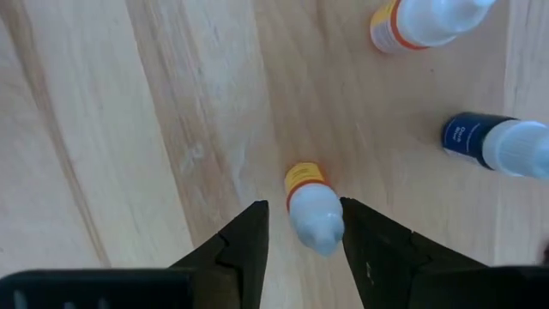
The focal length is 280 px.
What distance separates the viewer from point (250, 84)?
0.344 ft

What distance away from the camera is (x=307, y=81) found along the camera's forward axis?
10.4 cm

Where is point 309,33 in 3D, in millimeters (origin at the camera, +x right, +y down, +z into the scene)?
(12, -44, 100)

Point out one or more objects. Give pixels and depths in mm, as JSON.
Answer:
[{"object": "small yellow-banded bottle", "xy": [312, 204], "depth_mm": 84}, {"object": "dark blue bottle", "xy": [493, 142], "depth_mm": 84}, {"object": "orange-banded bottle", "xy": [419, 21], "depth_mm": 70}]

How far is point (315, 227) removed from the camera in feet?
0.261

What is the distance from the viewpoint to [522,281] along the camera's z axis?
3.6 centimetres

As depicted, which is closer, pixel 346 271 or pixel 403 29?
pixel 403 29

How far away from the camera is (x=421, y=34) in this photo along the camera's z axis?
0.072 m

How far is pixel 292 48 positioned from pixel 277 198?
0.197ft

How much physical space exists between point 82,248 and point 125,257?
0.065 ft

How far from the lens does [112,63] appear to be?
0.103 metres

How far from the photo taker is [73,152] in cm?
11.3

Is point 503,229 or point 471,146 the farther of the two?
point 503,229

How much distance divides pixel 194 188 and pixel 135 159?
0.088 ft

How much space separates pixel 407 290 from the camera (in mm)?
62

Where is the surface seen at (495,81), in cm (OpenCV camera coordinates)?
(8.3, -2.9, 10.4)

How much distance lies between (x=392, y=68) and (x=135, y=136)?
0.103 metres
